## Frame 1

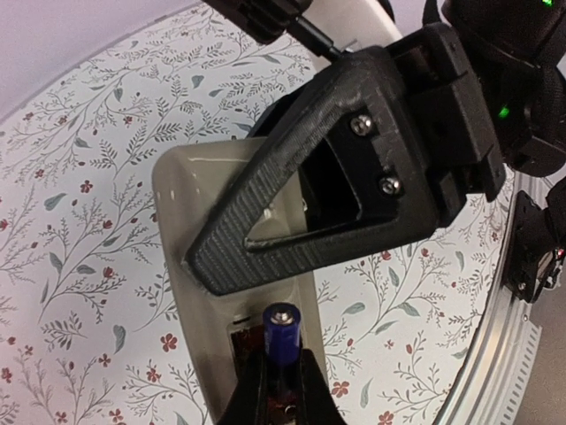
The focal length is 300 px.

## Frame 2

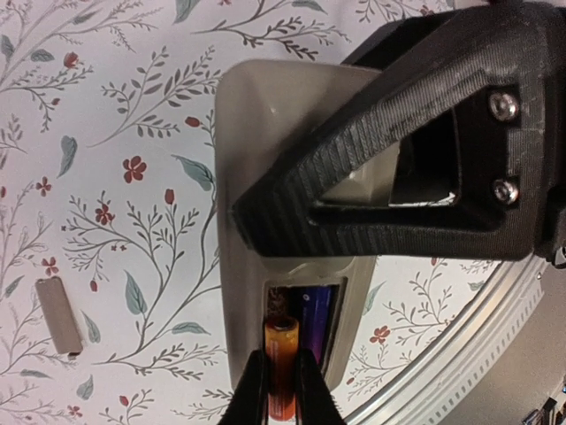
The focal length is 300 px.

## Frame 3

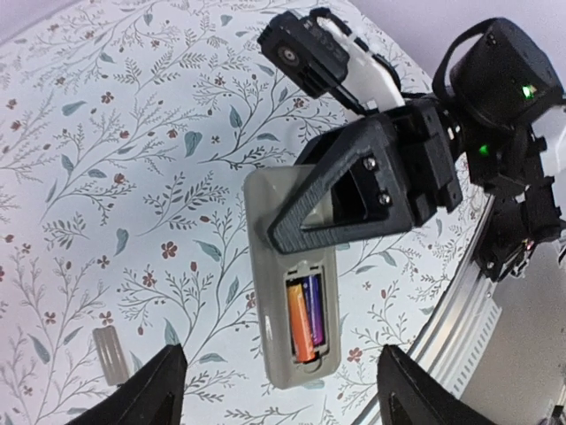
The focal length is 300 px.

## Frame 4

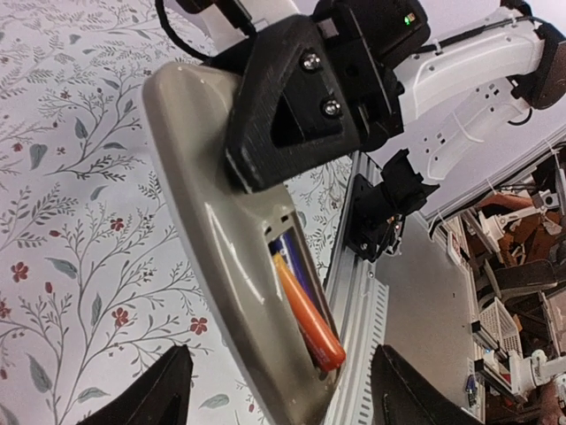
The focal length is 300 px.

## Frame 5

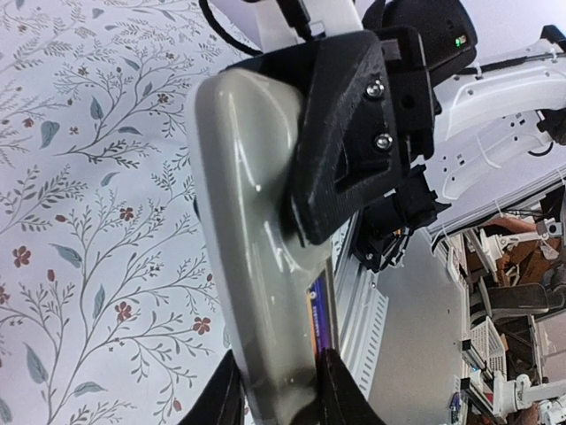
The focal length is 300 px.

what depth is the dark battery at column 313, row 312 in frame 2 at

8.9 centimeters

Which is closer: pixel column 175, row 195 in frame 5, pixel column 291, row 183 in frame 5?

pixel column 291, row 183 in frame 5

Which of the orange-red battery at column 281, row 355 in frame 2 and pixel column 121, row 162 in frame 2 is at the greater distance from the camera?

pixel column 121, row 162 in frame 2

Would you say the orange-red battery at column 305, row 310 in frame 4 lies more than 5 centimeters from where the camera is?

yes

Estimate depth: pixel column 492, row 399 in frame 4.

55.0 centimeters

